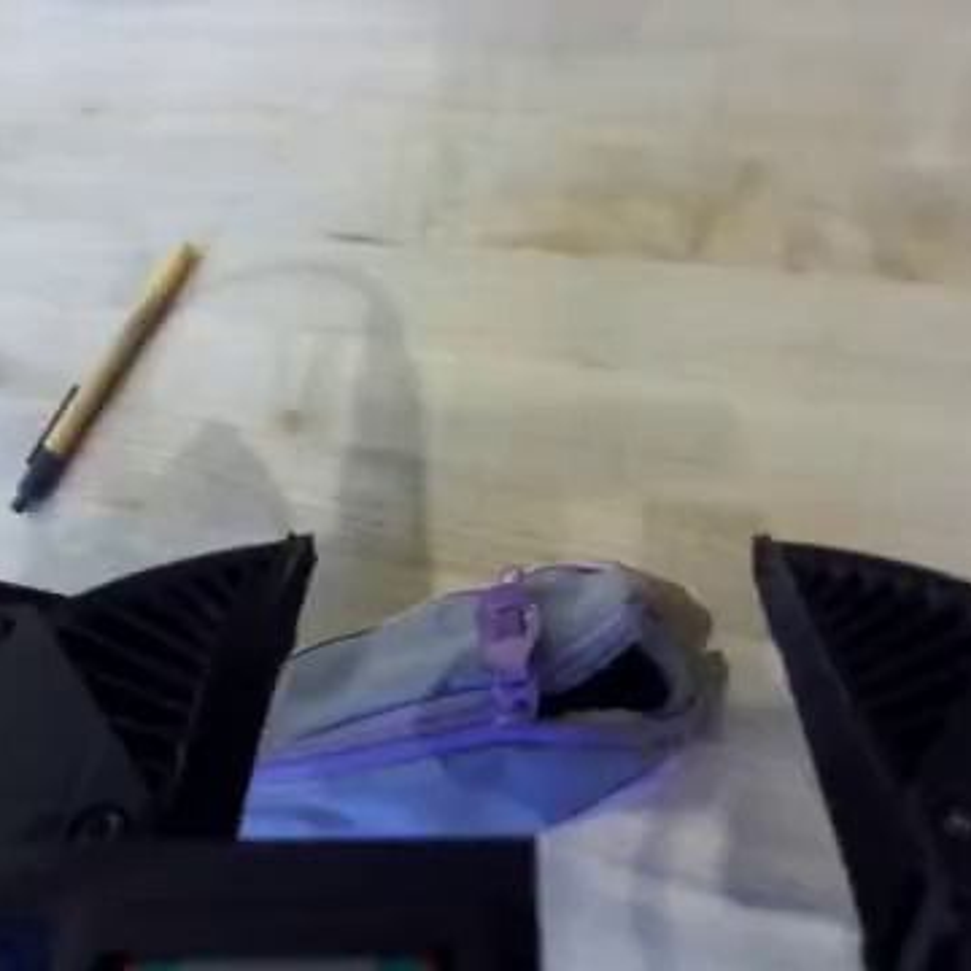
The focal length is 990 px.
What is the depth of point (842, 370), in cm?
35.8
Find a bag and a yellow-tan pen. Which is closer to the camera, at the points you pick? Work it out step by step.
Bag: pixel (457, 716), depth ≈ 28.6 cm
Yellow-tan pen: pixel (111, 376), depth ≈ 45.5 cm
Compare the depths: 28.6 < 45.5
Answer: bag
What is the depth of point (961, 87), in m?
0.36
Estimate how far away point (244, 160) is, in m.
0.46
